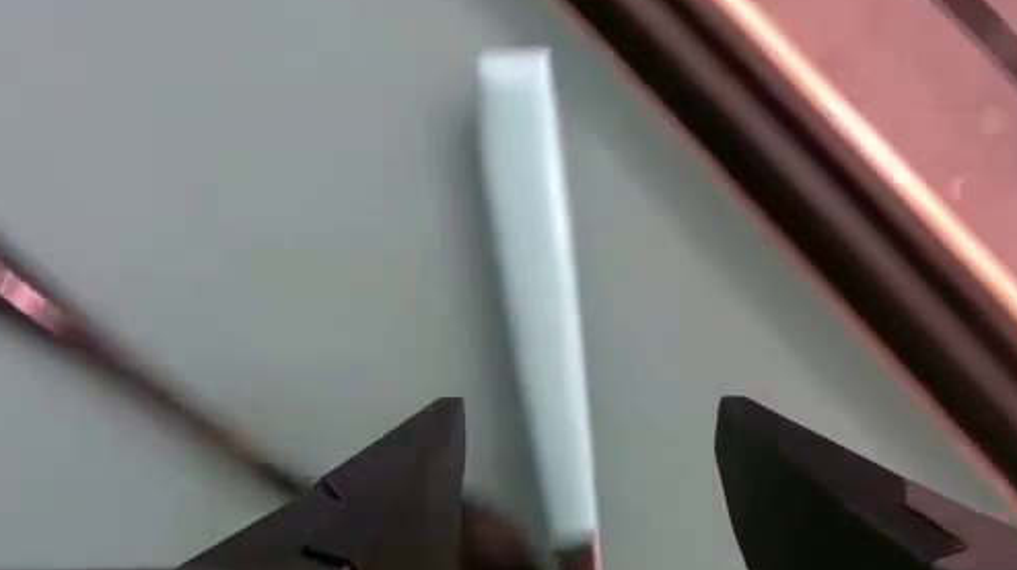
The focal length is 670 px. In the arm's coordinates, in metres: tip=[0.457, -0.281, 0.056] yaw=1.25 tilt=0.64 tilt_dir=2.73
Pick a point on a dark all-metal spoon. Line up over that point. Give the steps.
Dark all-metal spoon: at (31, 297)
Spot straight below the gripper: (582, 456)
Gap right in the picture: about -0.124 m
Gap up in the picture: about 0.034 m
Picture right, in the arm's axes = (cos(yaw), sin(yaw)) = (cos(1.25), sin(1.25)) = (0.315, 0.949)
Picture up, in the arm's axes = (-sin(yaw), cos(yaw)) = (-0.949, 0.315)
Move = gap right * picture right + gap up * picture up = -0.124 * (0.315, 0.949) + 0.034 * (-0.949, 0.315) = (-0.071, -0.107) m
Target = tip + move = (0.457, -0.281) + (-0.071, -0.107) = (0.386, -0.388) m
Distance to move = sqrt((-0.071)^2 + (-0.107)^2) = 0.128 m
Lined up already (within 0.02 m)? 0.128 >= 0.02, so no
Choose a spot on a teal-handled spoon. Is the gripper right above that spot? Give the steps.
Teal-handled spoon: at (538, 262)
Spot straight below the gripper: (582, 456)
Gap right in the picture: about -0.010 m
Gap up in the picture: about 0.043 m
Picture right, in the arm's axes = (cos(yaw), sin(yaw)) = (cos(1.25), sin(1.25)) = (0.315, 0.949)
Picture up, in the arm's axes = (-sin(yaw), cos(yaw)) = (-0.949, 0.315)
Move = gap right * picture right + gap up * picture up = -0.010 * (0.315, 0.949) + 0.043 * (-0.949, 0.315) = (-0.044, 0.004) m
Target = tip + move = (0.457, -0.281) + (-0.044, 0.004) = (0.413, -0.277) m
Distance to move = sqrt((-0.044)^2 + 0.004^2) = 0.044 m
Lined up (within 0.02 m)? 0.044 >= 0.02, so no
